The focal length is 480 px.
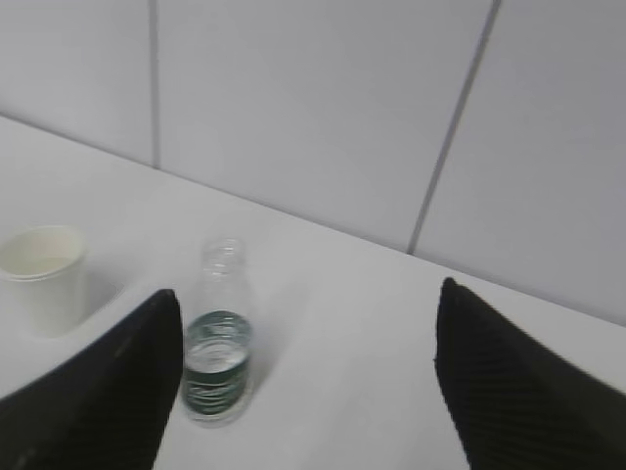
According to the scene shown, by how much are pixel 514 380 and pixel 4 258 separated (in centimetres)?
47.0

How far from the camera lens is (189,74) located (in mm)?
653

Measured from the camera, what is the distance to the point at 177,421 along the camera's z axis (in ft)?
1.34

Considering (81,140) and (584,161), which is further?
(81,140)

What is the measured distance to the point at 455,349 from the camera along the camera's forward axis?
0.11 meters

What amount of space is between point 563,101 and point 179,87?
0.48 meters

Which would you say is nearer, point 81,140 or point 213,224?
point 213,224

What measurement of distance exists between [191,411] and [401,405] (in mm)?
187

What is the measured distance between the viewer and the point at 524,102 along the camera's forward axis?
504 millimetres

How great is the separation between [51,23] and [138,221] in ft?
1.10

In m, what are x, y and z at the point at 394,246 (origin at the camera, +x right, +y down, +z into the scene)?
(0.110, 0.040, 0.663)

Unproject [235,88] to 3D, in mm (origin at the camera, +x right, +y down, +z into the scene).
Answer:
(-105, -169, 635)

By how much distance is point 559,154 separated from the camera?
20.35 inches

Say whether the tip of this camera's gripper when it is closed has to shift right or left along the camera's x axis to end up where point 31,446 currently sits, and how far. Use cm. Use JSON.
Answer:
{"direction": "left", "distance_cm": 3.5}

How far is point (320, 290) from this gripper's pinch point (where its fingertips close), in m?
0.44

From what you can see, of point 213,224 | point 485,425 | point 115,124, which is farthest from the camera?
point 115,124

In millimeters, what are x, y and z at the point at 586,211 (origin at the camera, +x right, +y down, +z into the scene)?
(302, -6, 538)

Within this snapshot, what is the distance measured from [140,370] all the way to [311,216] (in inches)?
23.66

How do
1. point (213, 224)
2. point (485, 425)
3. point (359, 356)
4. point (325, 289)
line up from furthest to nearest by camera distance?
point (213, 224)
point (325, 289)
point (359, 356)
point (485, 425)

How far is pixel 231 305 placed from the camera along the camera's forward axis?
345 millimetres

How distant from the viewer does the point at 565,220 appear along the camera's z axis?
1.811ft

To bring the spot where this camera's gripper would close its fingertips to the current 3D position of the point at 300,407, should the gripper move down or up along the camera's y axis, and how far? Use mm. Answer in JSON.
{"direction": "down", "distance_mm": 144}

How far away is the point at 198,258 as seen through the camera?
58.1 centimetres

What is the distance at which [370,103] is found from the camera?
57.0 cm

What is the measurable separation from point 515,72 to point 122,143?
58.2cm

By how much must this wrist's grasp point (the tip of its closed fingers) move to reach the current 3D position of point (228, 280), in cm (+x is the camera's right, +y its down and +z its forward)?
(-5.9, 1.9, 21.4)
